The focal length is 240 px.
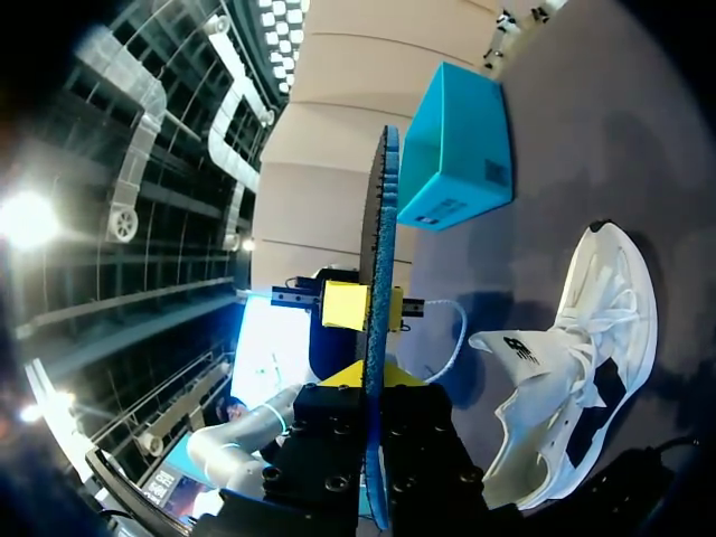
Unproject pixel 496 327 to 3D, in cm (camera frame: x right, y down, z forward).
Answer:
(20.4, 8.6, 34.7)

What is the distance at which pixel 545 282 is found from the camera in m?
0.250

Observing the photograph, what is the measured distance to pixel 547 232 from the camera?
0.829 ft

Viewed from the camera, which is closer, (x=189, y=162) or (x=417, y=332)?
(x=417, y=332)

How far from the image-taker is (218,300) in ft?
17.857

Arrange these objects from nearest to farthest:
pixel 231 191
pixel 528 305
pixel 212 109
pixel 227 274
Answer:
pixel 528 305 < pixel 212 109 < pixel 231 191 < pixel 227 274

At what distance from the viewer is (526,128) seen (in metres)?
0.281

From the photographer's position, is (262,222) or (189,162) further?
(189,162)

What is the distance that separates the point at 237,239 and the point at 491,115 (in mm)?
6903

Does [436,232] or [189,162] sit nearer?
[436,232]

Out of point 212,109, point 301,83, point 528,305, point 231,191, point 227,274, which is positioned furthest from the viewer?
point 227,274

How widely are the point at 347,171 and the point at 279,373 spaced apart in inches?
65.60

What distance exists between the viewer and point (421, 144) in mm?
679

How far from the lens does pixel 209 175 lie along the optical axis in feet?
15.308

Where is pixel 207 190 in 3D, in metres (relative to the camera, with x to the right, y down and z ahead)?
(-4.286, -2.190, 4.694)

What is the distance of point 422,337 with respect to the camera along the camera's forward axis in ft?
2.242

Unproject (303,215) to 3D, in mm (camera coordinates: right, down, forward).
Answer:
(-560, -483, 1792)

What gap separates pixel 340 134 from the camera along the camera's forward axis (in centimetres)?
172.1

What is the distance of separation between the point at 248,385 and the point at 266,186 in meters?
1.614

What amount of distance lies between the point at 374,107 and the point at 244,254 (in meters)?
5.732

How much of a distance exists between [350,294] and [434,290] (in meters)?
0.565

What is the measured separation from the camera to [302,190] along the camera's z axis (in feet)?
5.649

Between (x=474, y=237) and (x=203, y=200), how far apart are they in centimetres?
640.0
